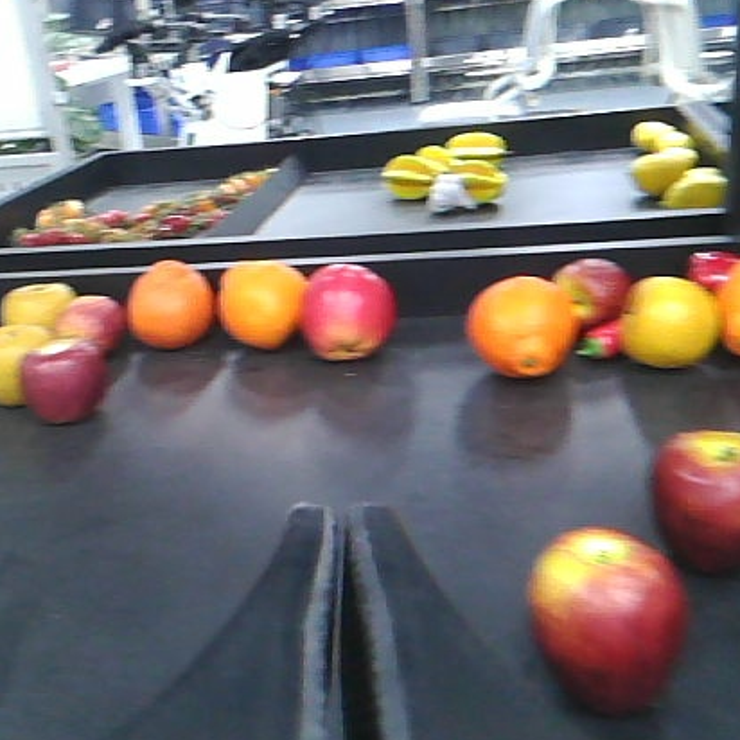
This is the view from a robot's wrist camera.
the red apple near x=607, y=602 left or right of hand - Right.
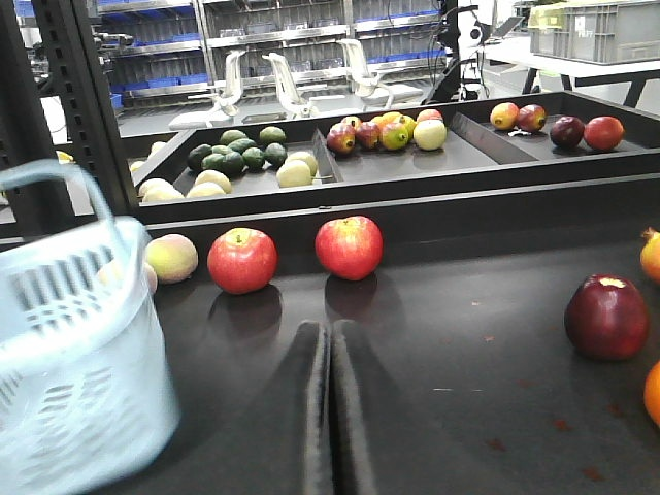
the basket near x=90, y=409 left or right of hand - Left.
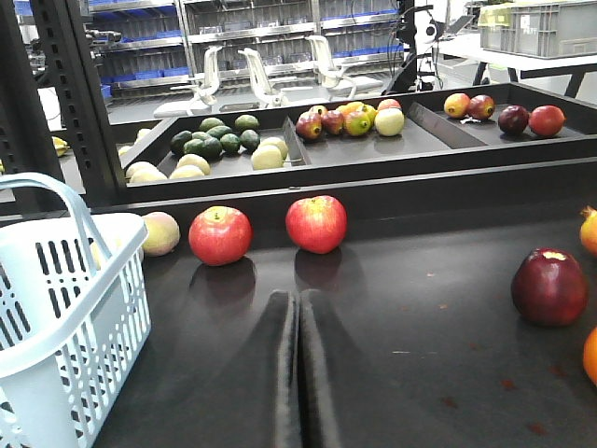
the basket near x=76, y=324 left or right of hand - Left.
